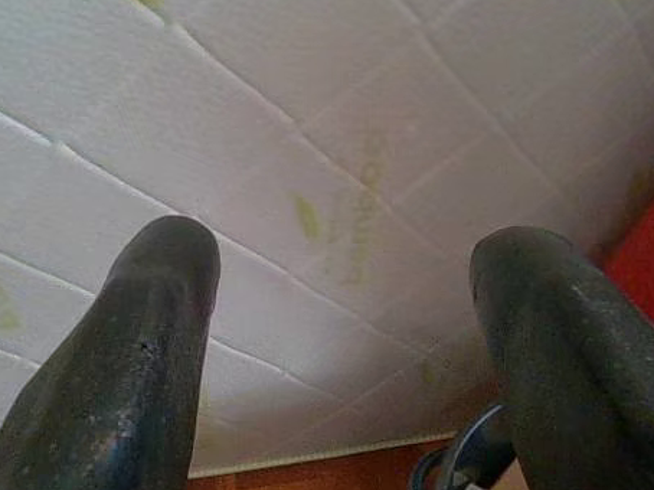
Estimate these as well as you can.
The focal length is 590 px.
i need the depth for the mattress at pixel x=418, y=62
[millimeters] Number only.
358
I'd like the distance from the camera to the surface at x=270, y=375. [millimeters] Number only.
613
Find the depth of the surface at x=232, y=108. [millimeters] Number only.
351
Which lies at the greater depth: the surface at x=30, y=199 or the surface at x=324, y=19?
surface at x=30, y=199
How far into the scene is the surface at x=388, y=51, counting from the camera in millimeters? Number only.
347
Am I right that the surface at x=291, y=261 is closer to the camera than the surface at x=189, y=103, or not? (yes/no)
No
In three-dimensional space, how far apart are the surface at x=324, y=19 and the mattress at pixel x=418, y=62 in millimeters? Number only.
70
